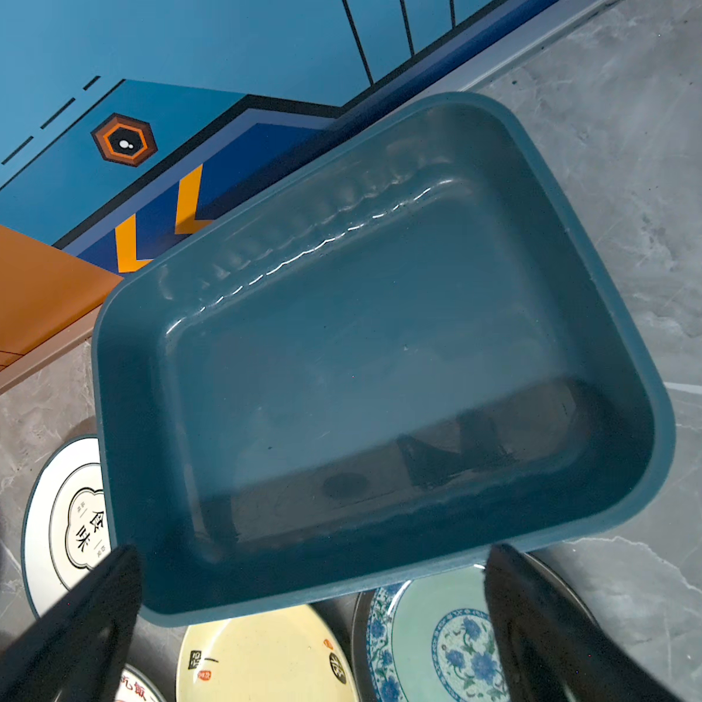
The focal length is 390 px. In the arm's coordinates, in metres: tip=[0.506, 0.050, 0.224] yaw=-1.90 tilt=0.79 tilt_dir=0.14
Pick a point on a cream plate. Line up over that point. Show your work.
Cream plate: pixel (267, 656)
Spot straight below the gripper: (428, 479)
Error right in the picture ≈ -0.128 m
Error up in the picture ≈ -0.126 m
Picture right, in the arm's axes = (cos(yaw), sin(yaw)) = (cos(-1.90), sin(-1.90)) = (-0.323, -0.946)
Picture up, in the arm's axes = (-sin(yaw), cos(yaw)) = (0.946, -0.323)
Move = error right × picture right + error up × picture up = -0.128 × (-0.323, -0.946) + (-0.126) × (0.946, -0.323) = (-0.078, 0.162) m
Target = tip + move = (0.506, 0.050) + (-0.078, 0.162) = (0.428, 0.212) m
Length of the move = √((-0.078)² + 0.162²) = 0.180 m
Lined up before moving (within 0.02 m)? 0.180 ≥ 0.02, so no
